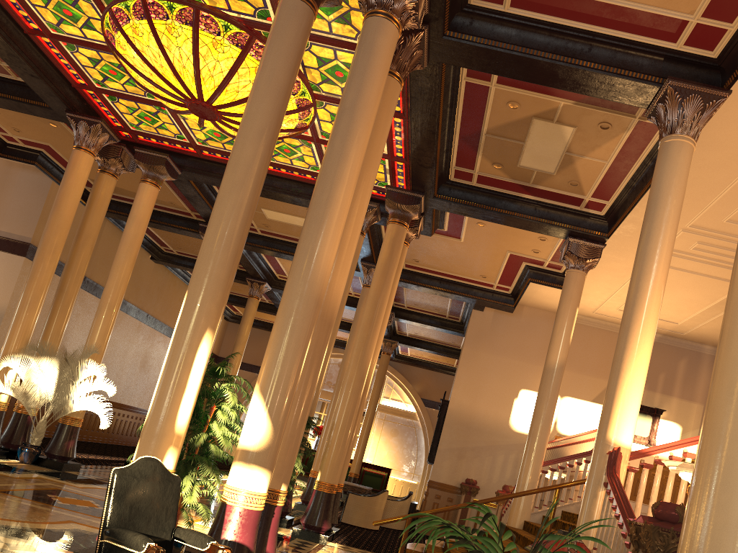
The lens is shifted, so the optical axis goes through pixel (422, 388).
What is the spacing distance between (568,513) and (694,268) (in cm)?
539

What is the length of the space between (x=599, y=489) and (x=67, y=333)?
15334 mm

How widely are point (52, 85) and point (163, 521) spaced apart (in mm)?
9371

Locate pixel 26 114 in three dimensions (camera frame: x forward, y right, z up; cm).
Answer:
(1192, -753, 522)

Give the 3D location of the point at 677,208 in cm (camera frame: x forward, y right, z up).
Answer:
(638, 261, 183)

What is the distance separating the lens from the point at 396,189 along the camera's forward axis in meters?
10.4

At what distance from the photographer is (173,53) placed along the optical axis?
795 cm

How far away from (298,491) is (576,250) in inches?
492

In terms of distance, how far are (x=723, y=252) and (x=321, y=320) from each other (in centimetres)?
788

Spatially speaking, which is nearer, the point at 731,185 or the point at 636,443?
the point at 731,185

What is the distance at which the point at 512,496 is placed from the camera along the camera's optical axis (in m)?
8.08

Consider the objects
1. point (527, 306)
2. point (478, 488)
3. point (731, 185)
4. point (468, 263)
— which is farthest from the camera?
point (527, 306)

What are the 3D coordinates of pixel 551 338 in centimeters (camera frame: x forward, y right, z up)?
(1066, 226, 84)

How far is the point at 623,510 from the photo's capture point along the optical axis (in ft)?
17.0

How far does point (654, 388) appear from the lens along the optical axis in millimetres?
15896

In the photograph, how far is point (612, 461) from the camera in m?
5.89

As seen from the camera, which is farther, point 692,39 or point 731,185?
point 731,185

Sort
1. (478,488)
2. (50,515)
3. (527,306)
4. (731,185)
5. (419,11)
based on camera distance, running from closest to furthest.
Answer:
(419,11) < (50,515) < (731,185) < (478,488) < (527,306)

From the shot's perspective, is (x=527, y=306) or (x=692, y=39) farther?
(x=527, y=306)

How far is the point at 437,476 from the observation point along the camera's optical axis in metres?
15.8

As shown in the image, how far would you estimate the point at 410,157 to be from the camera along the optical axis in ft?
30.9

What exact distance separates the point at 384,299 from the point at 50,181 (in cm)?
950

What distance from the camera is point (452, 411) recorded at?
1604cm
